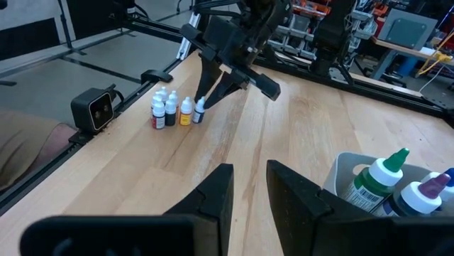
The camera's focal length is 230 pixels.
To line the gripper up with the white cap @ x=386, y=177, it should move 14.7 centimetres right and 6.9 centimetres down.
